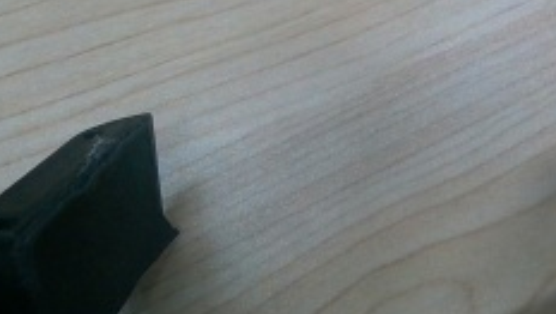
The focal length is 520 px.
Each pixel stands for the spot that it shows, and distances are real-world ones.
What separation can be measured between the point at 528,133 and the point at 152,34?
86 millimetres

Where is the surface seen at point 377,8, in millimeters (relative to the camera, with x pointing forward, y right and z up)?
(119, 23, 35)

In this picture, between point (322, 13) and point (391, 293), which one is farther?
point (322, 13)

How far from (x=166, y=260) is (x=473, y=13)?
3.37 inches

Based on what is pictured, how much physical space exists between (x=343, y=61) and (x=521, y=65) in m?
0.039

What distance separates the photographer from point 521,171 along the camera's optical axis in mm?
100

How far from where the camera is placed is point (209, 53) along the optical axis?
0.118 meters

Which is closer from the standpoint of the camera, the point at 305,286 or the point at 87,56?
the point at 305,286

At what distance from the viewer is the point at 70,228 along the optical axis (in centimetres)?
7.0

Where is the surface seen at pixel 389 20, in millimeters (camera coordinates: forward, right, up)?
(117, 26, 32)

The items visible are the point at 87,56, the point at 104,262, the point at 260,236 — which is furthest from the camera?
the point at 87,56

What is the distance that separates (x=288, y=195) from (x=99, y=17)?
0.206ft

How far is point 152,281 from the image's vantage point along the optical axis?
0.099m

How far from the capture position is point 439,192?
100 millimetres

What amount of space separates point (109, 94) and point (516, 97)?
8.8 cm

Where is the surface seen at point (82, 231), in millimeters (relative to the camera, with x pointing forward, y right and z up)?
(72, -25, -10)

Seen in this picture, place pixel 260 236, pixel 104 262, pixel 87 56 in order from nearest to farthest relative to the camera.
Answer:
1. pixel 104 262
2. pixel 260 236
3. pixel 87 56

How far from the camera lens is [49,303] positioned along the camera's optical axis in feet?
0.220

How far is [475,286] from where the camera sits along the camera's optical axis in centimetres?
9.2

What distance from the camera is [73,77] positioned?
4.68 inches

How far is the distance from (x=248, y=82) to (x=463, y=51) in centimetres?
4.9

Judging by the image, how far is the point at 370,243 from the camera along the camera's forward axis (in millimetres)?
98
